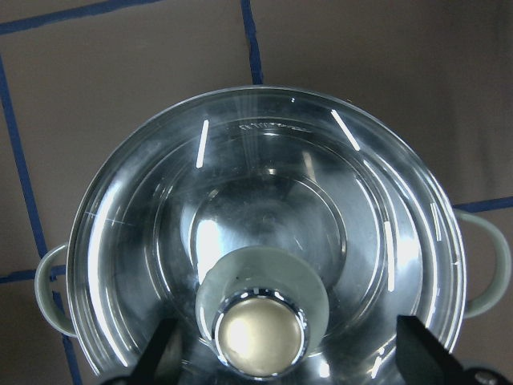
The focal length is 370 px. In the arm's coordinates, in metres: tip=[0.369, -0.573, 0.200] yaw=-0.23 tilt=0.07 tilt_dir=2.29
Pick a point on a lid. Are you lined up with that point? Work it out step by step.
Lid: at (292, 172)
Spot straight below the gripper: (285, 322)
Offset right in the picture ≈ 0.009 m
Offset up in the picture ≈ 0.064 m
Picture right, in the arm's axes = (cos(yaw), sin(yaw)) = (cos(-0.23), sin(-0.23)) = (0.974, -0.228)
Picture up, in the arm's axes = (-sin(yaw), cos(yaw)) = (0.228, 0.974)
Move = offset right × picture right + offset up × picture up = 0.009 × (0.974, -0.228) + 0.064 × (0.228, 0.974) = (0.023, 0.060) m
Target = tip + move = (0.369, -0.573) + (0.023, 0.060) = (0.392, -0.513) m
Distance to move = √(0.023² + 0.060²) = 0.064 m
Lined up (within 0.02 m)? 0.064 ≥ 0.02, so no
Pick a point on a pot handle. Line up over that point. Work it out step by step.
Pot handle: at (52, 313)
Spot straight below the gripper: (285, 322)
Offset right in the picture ≈ -0.160 m
Offset up in the picture ≈ -0.028 m, after correcting for the viewing angle (in raw pixels, the point is above the landing spot)
Picture right, in the arm's axes = (cos(yaw), sin(yaw)) = (cos(-0.23), sin(-0.23)) = (0.974, -0.228)
Picture up, in the arm's axes = (-sin(yaw), cos(yaw)) = (0.228, 0.974)
Move = offset right × picture right + offset up × picture up = -0.160 × (0.974, -0.228) + (-0.028) × (0.228, 0.974) = (-0.162, 0.009) m
Target = tip + move = (0.369, -0.573) + (-0.162, 0.009) = (0.207, -0.564) m
Distance to move = √((-0.162)² + 0.009²) = 0.162 m
Lined up before the move (within 0.02 m)? 0.162 ≥ 0.02, so no
